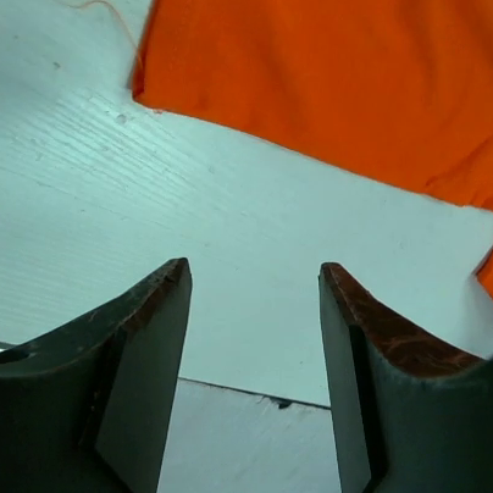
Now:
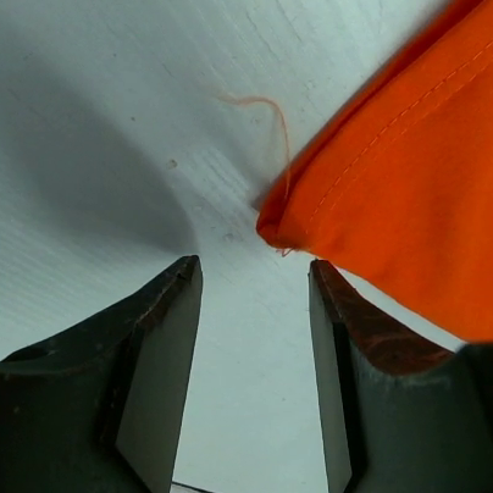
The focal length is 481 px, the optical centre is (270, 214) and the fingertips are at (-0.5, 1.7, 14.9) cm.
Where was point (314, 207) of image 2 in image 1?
[168, 73]
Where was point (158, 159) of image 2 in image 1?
[45, 64]
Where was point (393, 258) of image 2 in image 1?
[252, 106]
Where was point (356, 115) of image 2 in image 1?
out of view
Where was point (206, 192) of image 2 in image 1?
[90, 83]
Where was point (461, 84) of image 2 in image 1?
out of view
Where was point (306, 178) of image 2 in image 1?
[151, 52]
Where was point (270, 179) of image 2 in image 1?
[128, 61]
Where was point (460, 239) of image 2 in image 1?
[295, 77]
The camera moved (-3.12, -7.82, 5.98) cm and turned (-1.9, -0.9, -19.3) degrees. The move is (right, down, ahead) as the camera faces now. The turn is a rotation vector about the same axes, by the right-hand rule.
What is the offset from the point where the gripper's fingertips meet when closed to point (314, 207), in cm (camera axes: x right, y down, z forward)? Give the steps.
Same point in image 1: (168, 73)
Lens distortion: small
With the camera's turn undone = (168, 73) rotated by (1.9, 0.9, 19.3) degrees = (230, 31)
Disparity in y = 31 − 207 = -176 px
Pixels from centre = 31 − 214 = -183 px
Depth = (focal length × move down − pixels from centre × move ahead) / disparity = (481 × (-7.82) − (-183) × 5.98) / (-176) = (-3761.42 − (-1094.34)) / (-176) = -2667.08 / (-176) = 15.2 cm
Right of the camera = (x − centre x) × depth / focal length = (314 − 270) × 15.2 / 481 = 1.4 cm
Down from the camera = (y − centre y) × depth / focal length = (207 − 214) × 15.2 / 481 = -0.2 cm
From the fingertips = (right, down, depth) − fingertips = (1.4, -0.2, 15.2) − (-0.5, 1.7, 14.9) = (1.9, -1.9, 0.3) cm
Would closing now pinch that exact spot? no
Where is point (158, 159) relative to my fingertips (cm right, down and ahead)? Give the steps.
Same point in image 1: (45, 64)
Lens distortion: small
With the camera's turn undone = (45, 64) rotated by (1.9, 0.9, 19.3) degrees = (116, -18)
Disparity in y = -18 − 159 = -177 px
Pixels from centre = -18 − 214 = -232 px
Depth = (focal length × move down − pixels from centre × move ahead) / disparity = (481 × (-7.82) − (-232) × 5.98) / (-177) = (-3761.42 − (-1387.36)) / (-177) = -2374.06 / (-177) = 13.4 cm
Right of the camera = (x − centre x) × depth / focal length = (158 − 270) × 13.4 / 481 = -3.1 cm
Down from the camera = (y − centre y) × depth / focal length = (159 − 214) × 13.4 / 481 = -1.5 cm
From the fingertips = (right, down, depth) − fingertips = (-3.1, -1.5, 13.4) − (-0.5, 1.7, 14.9) = (-2.6, -3.2, -1.5) cm
Would closing now pinch that exact spot? no
